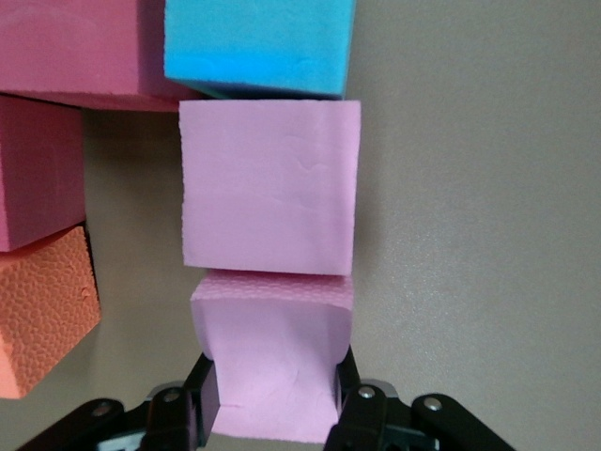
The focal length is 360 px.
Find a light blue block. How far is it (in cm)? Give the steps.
Location: (237, 49)
Opposite edges: (165, 49), (349, 49)
Size in the image = 349 - 165 = 184 px
True size: about 6.1 cm
Depth = focal length * true size / size in the image = 360 * 6.1 / 184 = 11.9 cm
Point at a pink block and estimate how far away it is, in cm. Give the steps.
Location: (269, 164)
Opposite edges: (185, 187), (355, 187)
Size in the image = 355 - 185 = 170 px
True size: about 5.9 cm
Depth = focal length * true size / size in the image = 360 * 5.9 / 170 = 12.5 cm
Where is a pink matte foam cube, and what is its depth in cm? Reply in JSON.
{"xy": [40, 132], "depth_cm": 15.7}
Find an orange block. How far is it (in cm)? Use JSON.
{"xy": [49, 296], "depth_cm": 17.1}
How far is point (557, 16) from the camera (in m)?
0.158
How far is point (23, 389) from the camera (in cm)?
15.7
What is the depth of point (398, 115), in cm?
17.3
